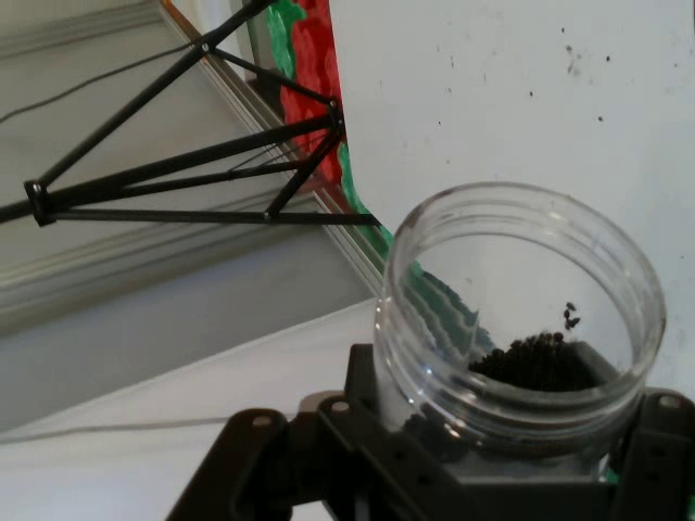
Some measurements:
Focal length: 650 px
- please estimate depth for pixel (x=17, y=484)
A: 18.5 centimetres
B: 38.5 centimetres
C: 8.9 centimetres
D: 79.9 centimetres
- D
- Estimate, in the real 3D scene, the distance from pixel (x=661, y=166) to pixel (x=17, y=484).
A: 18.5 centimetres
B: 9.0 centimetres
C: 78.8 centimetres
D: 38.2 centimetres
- C
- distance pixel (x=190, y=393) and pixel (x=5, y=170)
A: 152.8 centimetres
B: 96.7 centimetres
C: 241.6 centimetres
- B
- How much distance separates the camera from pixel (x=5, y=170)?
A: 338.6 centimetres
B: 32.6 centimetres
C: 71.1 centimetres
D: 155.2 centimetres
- D
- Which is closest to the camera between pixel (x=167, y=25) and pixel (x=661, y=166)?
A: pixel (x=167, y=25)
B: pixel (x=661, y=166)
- B
